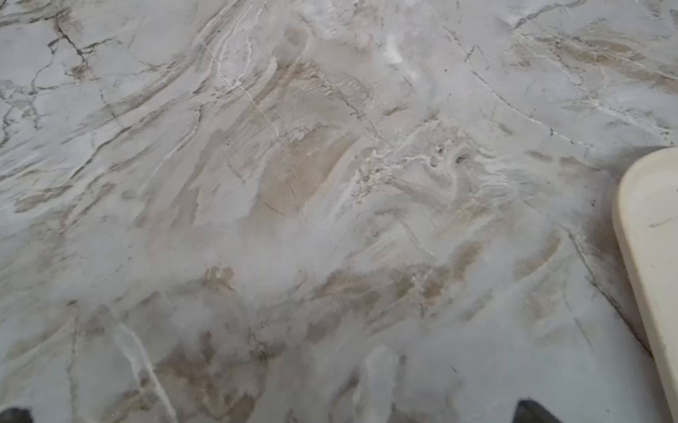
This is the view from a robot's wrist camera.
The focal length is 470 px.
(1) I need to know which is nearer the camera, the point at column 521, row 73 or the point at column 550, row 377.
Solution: the point at column 550, row 377
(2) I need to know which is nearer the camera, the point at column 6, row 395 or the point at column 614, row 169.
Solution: the point at column 6, row 395
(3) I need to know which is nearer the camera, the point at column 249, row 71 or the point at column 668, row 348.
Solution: the point at column 668, row 348
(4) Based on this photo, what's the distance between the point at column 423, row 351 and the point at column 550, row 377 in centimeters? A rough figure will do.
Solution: about 4 centimetres
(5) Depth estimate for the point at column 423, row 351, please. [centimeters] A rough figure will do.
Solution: about 18 centimetres
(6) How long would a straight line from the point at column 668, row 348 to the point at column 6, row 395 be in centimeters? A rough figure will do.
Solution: about 22 centimetres
